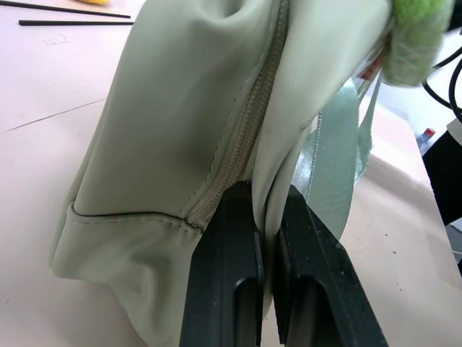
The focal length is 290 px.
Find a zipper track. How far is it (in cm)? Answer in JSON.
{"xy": [232, 170], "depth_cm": 9.0}
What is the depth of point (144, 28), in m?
0.072
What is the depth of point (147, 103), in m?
0.077
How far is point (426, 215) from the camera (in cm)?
33.1
